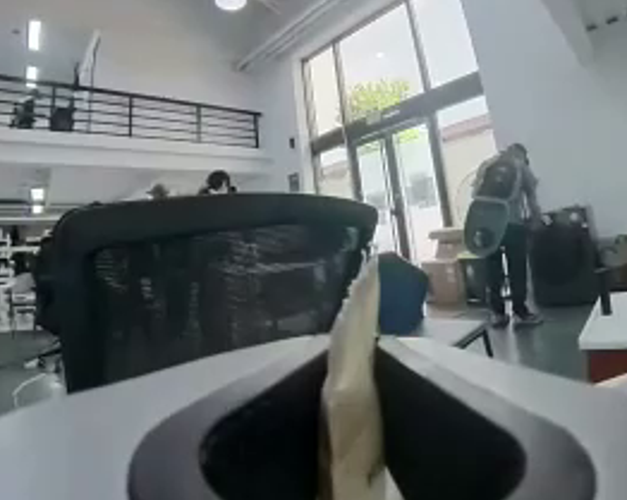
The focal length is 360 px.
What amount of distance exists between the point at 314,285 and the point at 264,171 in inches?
254.51

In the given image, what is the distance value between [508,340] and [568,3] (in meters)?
2.61

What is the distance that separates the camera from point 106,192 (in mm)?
6097

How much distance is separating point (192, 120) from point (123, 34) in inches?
78.63

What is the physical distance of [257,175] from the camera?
22.481 ft

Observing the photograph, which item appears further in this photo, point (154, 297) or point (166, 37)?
point (166, 37)

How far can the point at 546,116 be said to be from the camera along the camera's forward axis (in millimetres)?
3238

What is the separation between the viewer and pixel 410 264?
1.94 meters

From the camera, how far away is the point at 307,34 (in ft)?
18.68

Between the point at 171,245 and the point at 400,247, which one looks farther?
the point at 400,247

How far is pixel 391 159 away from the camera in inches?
204.63

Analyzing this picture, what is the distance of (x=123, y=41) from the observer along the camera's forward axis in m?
5.29

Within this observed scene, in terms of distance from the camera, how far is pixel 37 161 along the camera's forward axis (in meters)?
4.58

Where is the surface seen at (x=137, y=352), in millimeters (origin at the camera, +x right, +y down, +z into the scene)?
(-189, 116, 384)

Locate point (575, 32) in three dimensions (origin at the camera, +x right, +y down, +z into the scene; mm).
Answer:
(2285, -1797, 2284)

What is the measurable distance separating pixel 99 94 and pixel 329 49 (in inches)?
159.70

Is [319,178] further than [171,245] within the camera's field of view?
Yes

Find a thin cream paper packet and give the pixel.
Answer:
[348, 465]
